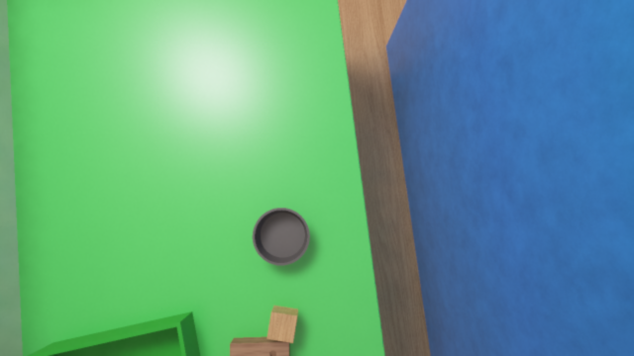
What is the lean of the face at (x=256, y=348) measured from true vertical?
About 88°.
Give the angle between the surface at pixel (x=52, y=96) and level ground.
About 0°.
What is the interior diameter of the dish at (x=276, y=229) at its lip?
About 10.9 centimetres.
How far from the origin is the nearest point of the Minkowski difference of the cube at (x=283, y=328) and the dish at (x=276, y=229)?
About 9.2 centimetres.
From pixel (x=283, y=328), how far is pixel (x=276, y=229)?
About 20.1 centimetres.
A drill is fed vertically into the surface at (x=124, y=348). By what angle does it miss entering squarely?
About 0°.
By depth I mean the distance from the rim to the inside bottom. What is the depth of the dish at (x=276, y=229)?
About 4.1 centimetres.
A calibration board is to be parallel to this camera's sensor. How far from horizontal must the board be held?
About 5°.
